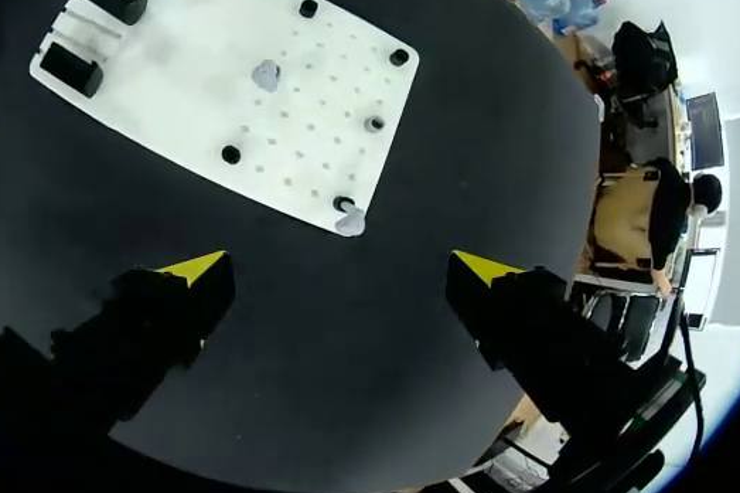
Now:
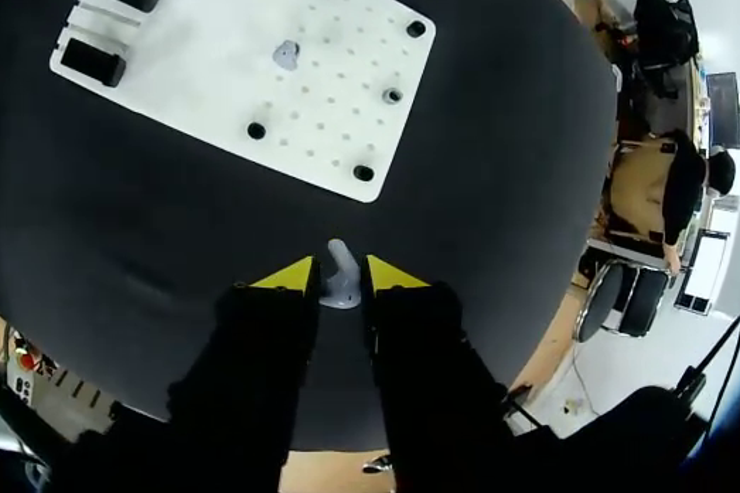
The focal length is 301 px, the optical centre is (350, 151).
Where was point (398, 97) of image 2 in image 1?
[380, 125]
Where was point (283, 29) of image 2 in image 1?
[265, 51]
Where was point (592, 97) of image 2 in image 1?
[575, 127]
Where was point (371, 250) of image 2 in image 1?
[352, 287]
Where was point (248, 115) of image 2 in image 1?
[223, 138]
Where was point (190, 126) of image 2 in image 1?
[163, 146]
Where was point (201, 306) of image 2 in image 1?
hidden
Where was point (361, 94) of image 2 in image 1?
[342, 121]
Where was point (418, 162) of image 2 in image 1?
[401, 194]
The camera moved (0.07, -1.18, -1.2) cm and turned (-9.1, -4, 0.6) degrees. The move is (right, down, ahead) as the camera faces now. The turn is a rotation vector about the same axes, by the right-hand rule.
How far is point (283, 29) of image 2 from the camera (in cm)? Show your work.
In image 1: (265, 51)
Lens distortion: too large to triangulate
Depth ≈ 19.8 cm
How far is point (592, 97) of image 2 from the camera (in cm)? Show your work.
In image 1: (575, 127)
Lens distortion: too large to triangulate
Depth ≈ 31.3 cm
